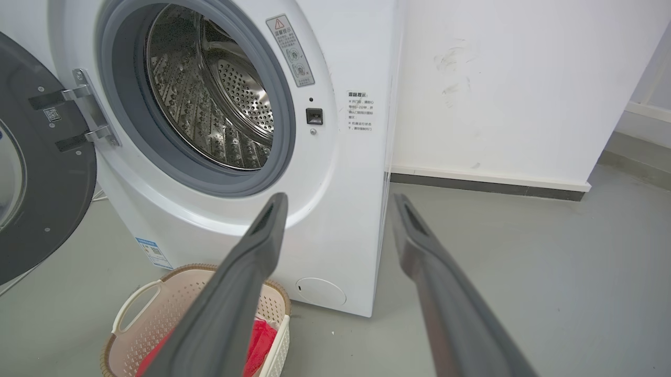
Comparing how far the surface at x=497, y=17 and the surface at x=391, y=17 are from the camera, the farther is the surface at x=497, y=17.
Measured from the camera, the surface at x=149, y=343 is 19.6 inches away.
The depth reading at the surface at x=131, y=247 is 31.9 inches.
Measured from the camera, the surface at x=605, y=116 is 28.4 inches away.
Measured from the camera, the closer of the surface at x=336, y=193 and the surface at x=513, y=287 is the surface at x=336, y=193.
